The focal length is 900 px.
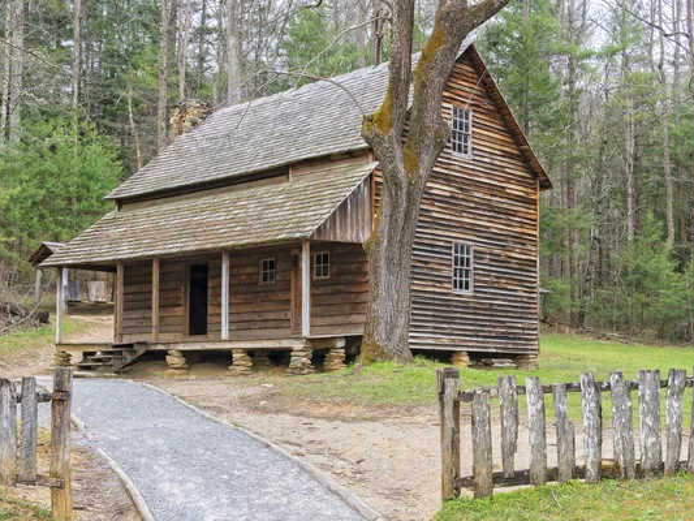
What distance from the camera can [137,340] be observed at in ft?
79.4

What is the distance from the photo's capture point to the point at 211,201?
971 inches

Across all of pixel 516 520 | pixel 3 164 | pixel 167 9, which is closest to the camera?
pixel 516 520

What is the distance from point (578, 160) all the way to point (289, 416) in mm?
29966

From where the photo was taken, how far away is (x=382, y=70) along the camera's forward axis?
25251 millimetres

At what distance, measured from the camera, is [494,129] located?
24456mm

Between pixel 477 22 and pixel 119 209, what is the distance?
583 inches

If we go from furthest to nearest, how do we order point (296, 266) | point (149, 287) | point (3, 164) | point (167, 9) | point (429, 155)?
point (167, 9)
point (3, 164)
point (149, 287)
point (296, 266)
point (429, 155)

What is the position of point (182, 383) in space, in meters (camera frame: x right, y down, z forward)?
(-3.70, 2.78, 20.26)

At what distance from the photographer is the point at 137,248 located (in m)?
23.9

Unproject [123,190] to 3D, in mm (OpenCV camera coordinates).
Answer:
(-7026, -2186, 28151)

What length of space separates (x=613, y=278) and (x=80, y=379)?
111 feet

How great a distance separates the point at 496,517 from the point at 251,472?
3.00m

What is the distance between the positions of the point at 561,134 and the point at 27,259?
2289 centimetres

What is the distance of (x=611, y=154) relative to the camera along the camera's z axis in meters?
49.9

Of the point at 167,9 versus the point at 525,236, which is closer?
the point at 525,236

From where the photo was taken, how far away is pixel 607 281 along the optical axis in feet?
159

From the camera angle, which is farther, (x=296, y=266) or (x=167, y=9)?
(x=167, y=9)

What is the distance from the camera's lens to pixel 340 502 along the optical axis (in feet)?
27.7

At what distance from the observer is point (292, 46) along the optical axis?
4669cm

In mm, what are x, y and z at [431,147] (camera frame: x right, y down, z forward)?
(1709, -2275, 18126)

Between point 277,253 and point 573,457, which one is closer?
point 573,457

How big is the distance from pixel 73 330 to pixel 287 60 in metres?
23.5
